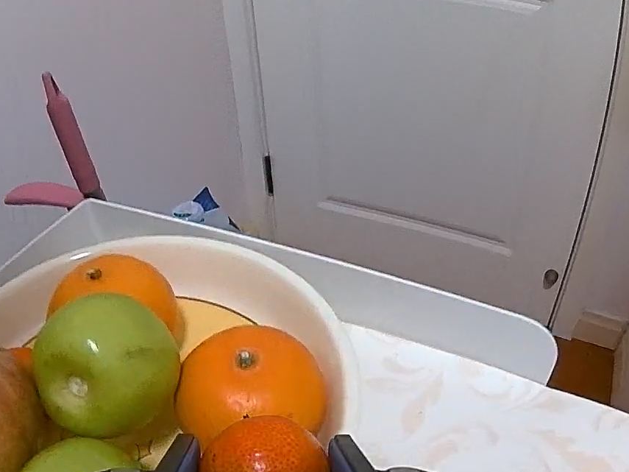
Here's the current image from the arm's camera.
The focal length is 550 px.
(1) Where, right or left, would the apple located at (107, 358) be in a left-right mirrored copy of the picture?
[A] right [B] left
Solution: [A] right
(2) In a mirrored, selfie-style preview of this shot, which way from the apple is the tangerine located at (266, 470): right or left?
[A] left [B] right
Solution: [A] left
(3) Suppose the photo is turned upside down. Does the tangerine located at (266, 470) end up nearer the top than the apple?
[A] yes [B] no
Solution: [A] yes
